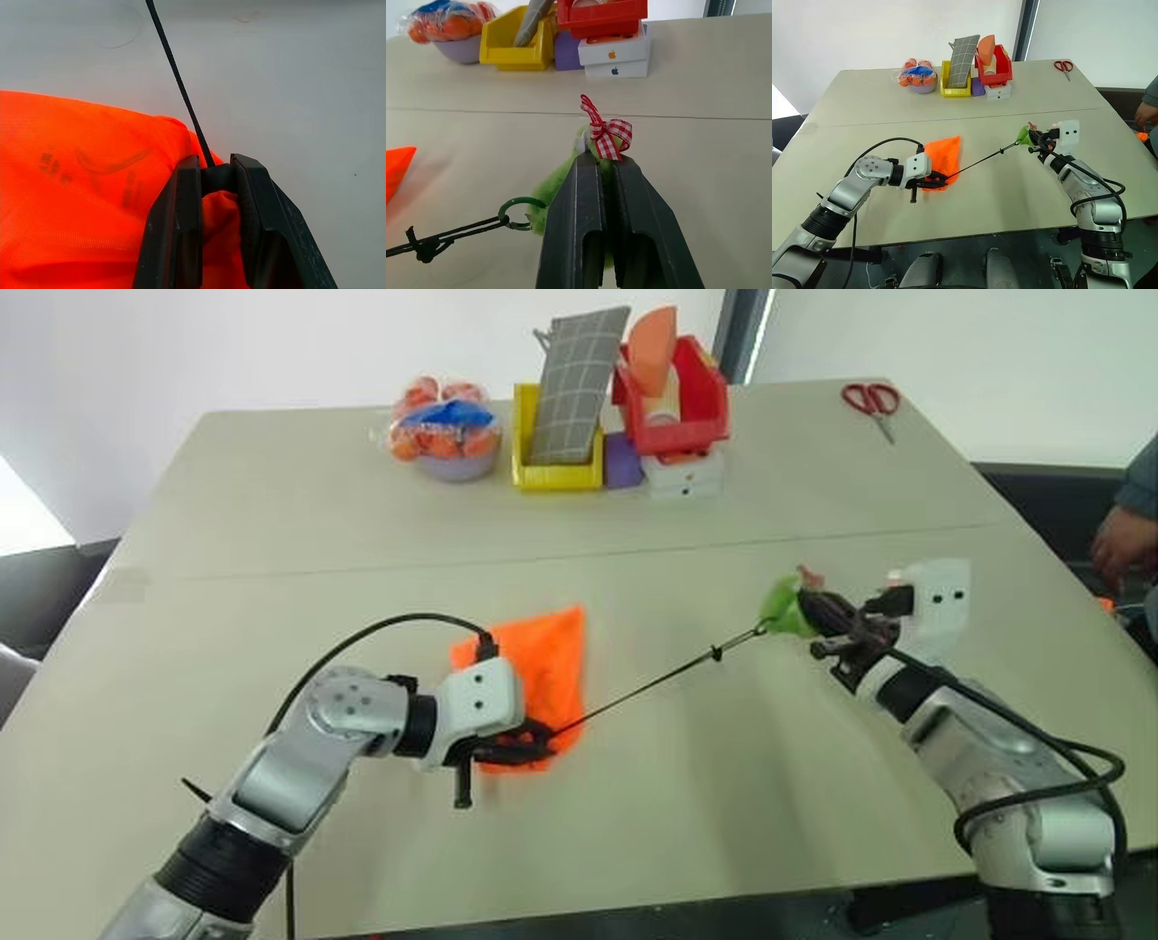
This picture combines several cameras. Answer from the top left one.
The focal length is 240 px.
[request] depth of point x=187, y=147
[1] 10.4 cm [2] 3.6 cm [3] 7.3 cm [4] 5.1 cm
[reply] 1
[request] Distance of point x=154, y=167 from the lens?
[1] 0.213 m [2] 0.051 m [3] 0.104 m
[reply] 3
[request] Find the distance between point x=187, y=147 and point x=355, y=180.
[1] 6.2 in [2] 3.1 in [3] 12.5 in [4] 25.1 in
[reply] 2
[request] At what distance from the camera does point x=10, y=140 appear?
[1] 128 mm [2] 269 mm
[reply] 1
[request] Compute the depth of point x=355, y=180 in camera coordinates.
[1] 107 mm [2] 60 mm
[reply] 1
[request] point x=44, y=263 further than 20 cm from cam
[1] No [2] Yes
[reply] 1
